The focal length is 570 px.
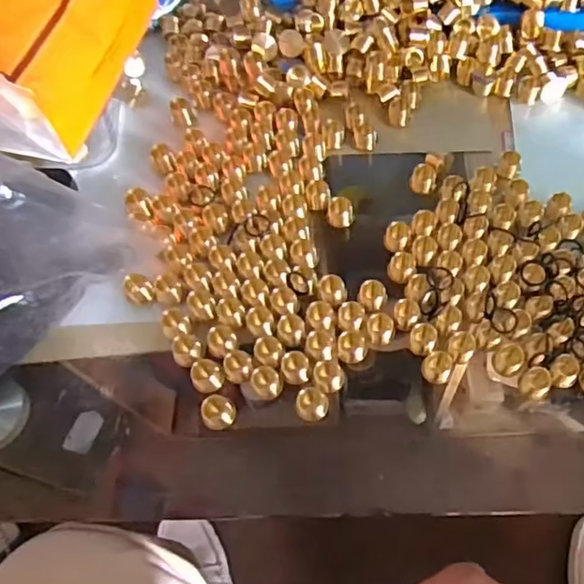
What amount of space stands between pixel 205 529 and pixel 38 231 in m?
0.592

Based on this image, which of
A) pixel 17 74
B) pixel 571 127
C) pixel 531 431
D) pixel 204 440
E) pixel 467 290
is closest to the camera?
pixel 17 74

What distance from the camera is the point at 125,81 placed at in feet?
1.672

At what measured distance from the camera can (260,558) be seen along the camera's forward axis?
797 mm

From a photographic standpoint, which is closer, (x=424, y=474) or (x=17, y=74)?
(x=17, y=74)

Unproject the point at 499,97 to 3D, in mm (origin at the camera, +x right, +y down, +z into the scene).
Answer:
(186, -171, 484)

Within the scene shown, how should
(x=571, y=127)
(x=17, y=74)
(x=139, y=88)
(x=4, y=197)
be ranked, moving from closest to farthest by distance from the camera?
(x=4, y=197) → (x=17, y=74) → (x=571, y=127) → (x=139, y=88)

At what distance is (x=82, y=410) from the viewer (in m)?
0.897

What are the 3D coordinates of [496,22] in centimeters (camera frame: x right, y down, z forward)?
(18.2, -23.7, 48.4)

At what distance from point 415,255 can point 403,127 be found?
0.456 ft

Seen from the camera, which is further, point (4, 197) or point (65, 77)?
point (65, 77)

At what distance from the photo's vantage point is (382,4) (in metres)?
0.495

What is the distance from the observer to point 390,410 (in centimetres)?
81.5

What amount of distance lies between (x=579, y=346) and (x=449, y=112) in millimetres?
268

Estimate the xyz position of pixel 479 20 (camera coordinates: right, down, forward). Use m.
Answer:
(0.167, -0.238, 0.486)

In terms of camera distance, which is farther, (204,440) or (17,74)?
(204,440)

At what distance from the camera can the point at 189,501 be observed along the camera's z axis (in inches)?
34.72

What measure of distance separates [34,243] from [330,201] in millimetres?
204

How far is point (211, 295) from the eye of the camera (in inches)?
16.31

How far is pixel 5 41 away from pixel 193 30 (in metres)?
0.208

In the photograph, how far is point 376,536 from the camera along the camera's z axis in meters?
0.816

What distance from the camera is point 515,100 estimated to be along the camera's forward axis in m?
0.478

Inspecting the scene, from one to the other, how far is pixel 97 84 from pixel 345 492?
26.00 inches
